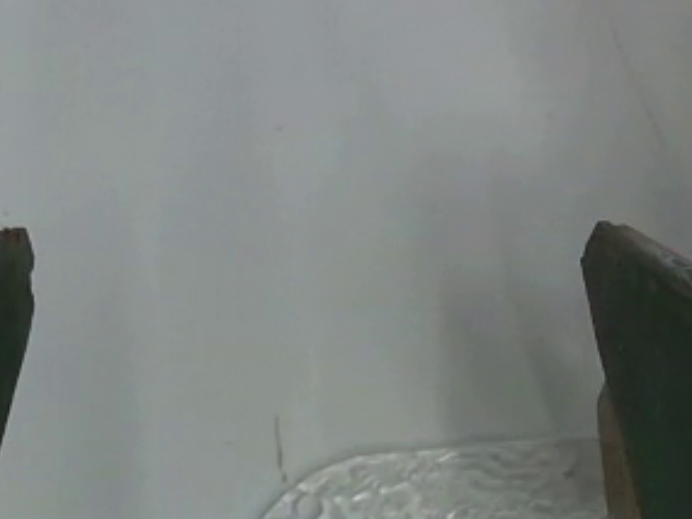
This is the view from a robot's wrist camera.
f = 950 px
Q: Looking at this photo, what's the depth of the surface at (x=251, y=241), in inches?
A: 16.0
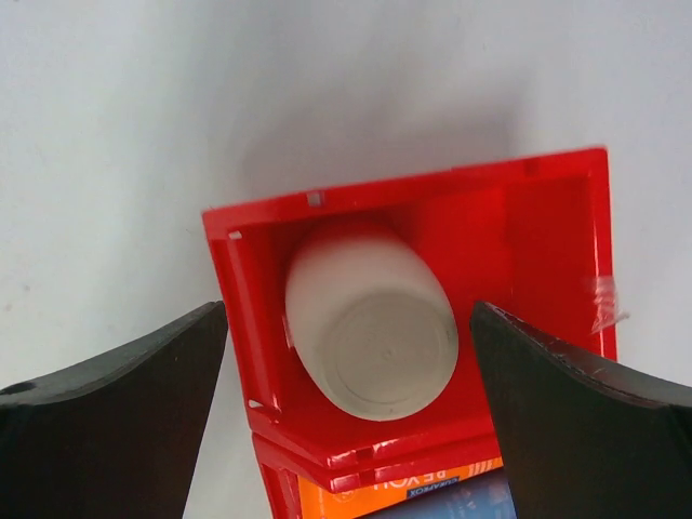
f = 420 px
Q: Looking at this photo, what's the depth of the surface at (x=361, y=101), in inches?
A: 9.2
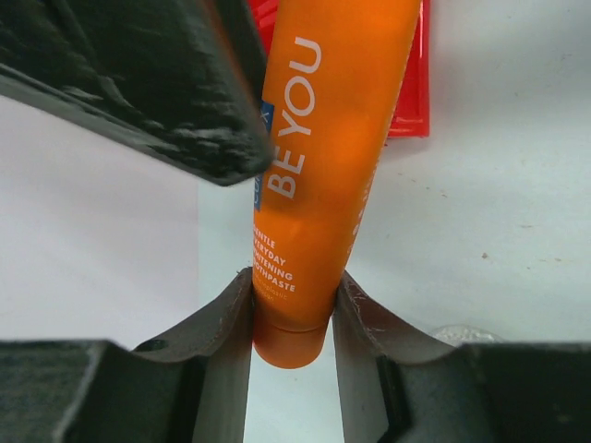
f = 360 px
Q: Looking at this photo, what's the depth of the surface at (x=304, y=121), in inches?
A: 3.3
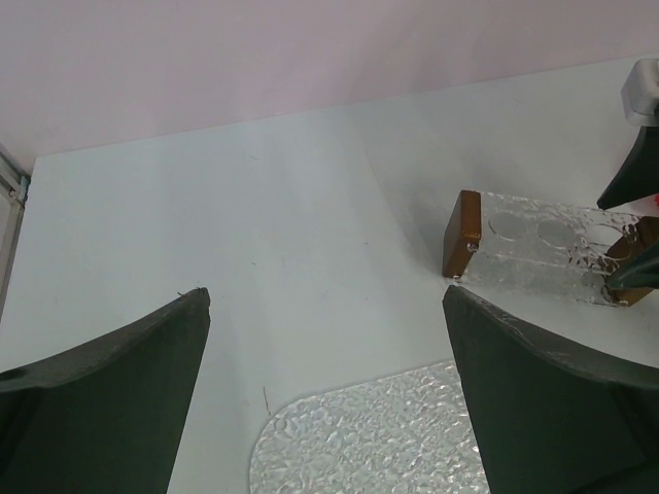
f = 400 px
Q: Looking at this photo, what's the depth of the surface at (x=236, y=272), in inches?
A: 16.8
